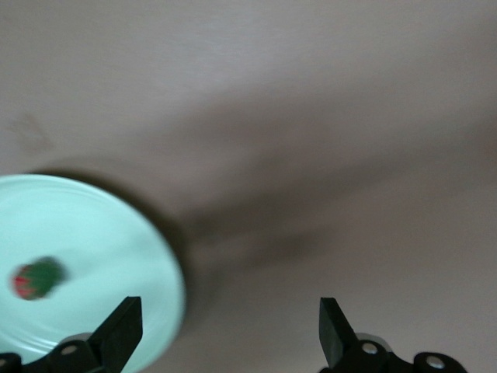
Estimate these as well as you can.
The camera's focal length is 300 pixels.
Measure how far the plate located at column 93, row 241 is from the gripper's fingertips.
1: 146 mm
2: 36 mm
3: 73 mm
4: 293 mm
1
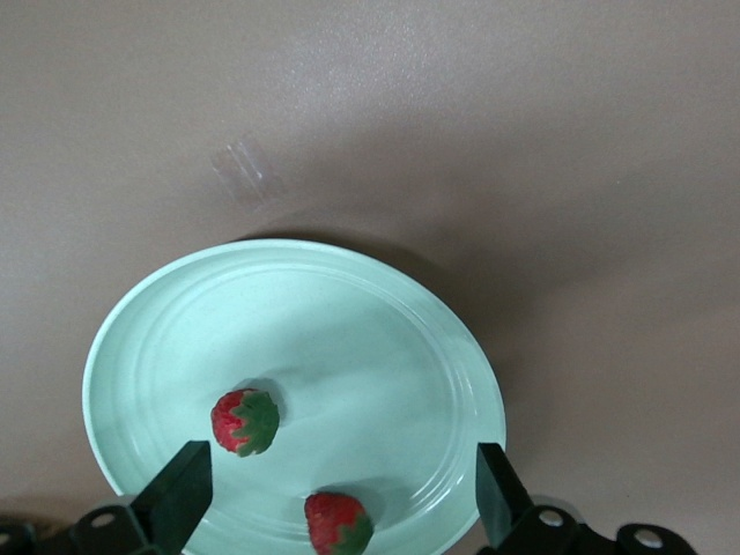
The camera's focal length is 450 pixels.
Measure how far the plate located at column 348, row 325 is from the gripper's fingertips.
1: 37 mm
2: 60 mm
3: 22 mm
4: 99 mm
2
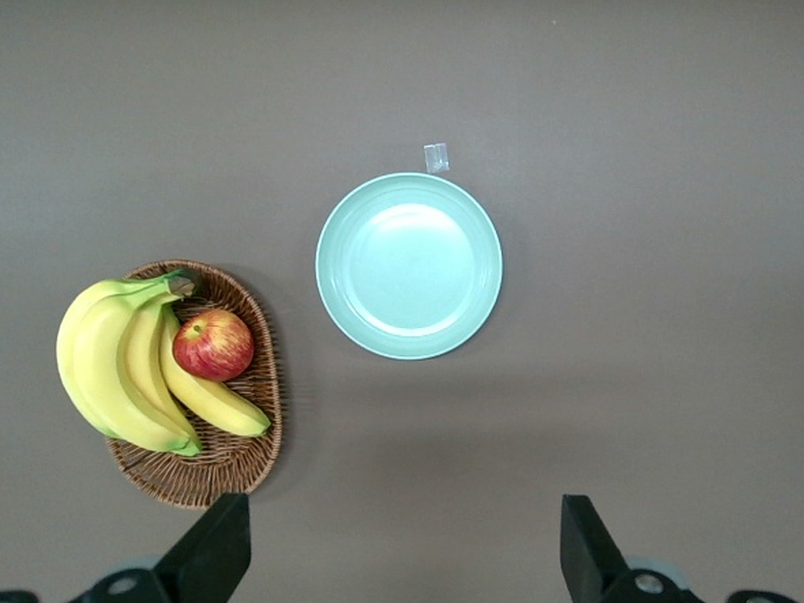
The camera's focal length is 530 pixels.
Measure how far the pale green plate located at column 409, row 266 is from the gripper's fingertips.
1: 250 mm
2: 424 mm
2
